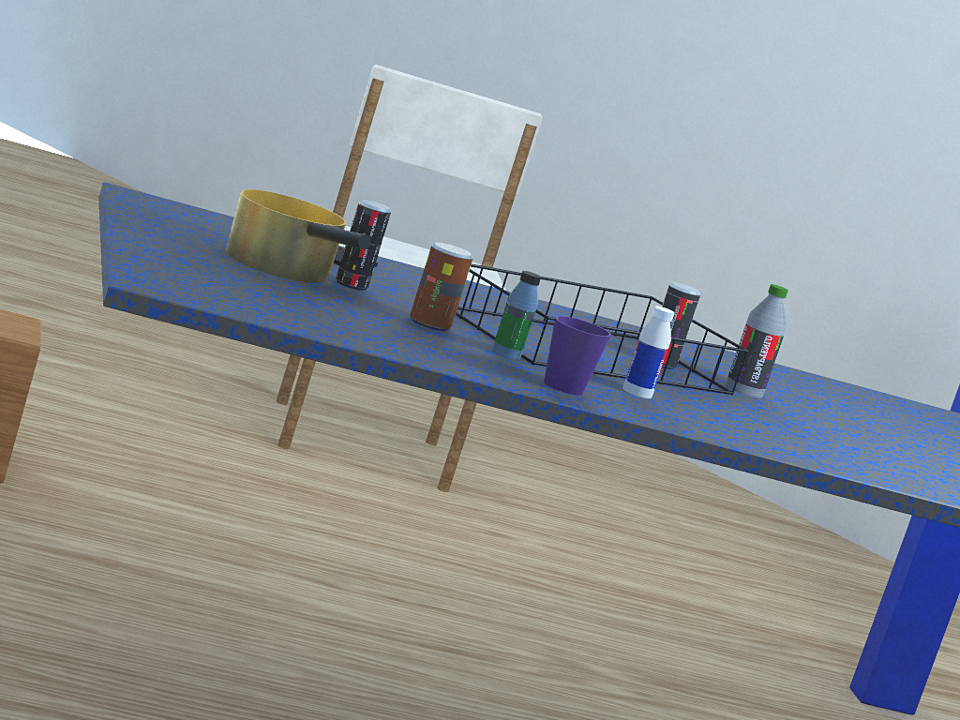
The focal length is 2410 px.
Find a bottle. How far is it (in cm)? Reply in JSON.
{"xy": [517, 317], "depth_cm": 360.4}
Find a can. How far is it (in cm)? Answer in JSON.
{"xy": [359, 260], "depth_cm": 374.4}
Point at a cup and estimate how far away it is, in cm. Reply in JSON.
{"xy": [574, 353], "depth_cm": 349.0}
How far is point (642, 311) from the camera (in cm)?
666.2
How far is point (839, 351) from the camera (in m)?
6.286
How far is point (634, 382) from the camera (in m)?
3.638
